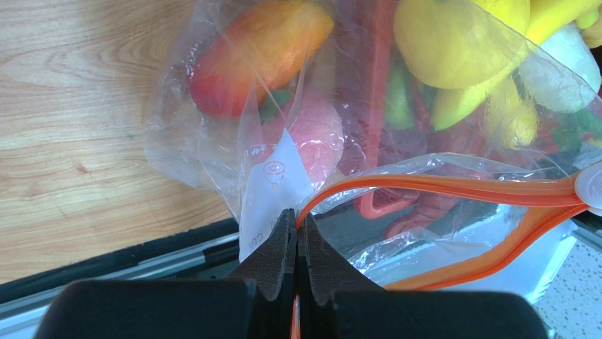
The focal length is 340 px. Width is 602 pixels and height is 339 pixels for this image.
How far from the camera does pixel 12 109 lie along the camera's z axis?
223 mm

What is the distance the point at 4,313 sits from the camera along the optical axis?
29.2cm

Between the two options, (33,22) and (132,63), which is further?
(132,63)

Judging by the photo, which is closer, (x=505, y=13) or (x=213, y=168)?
(x=505, y=13)

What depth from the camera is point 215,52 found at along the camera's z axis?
0.233 m

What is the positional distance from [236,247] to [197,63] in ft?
0.686

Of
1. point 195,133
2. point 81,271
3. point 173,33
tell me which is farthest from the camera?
point 81,271

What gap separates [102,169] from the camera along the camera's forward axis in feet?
0.877

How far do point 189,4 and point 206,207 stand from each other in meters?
0.178

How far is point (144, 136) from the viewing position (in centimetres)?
26.9

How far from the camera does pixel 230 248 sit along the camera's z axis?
36.9 cm

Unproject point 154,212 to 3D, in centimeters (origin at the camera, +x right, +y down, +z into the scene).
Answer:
(-13.4, 4.0, 30.6)

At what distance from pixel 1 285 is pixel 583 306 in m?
2.851

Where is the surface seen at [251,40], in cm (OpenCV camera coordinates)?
(-3.3, -8.4, 22.2)

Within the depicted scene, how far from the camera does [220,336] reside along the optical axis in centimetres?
2.9

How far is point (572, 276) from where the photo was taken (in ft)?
7.027

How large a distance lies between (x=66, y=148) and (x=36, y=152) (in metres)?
0.019

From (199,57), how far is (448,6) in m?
0.164

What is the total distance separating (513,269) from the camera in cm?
77.3

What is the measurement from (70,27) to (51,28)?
0.035ft

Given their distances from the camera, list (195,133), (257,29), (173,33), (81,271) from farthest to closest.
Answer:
1. (81,271)
2. (195,133)
3. (173,33)
4. (257,29)

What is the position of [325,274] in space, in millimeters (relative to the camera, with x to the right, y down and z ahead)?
(6, 25, 78)

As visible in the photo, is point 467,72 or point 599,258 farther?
point 599,258
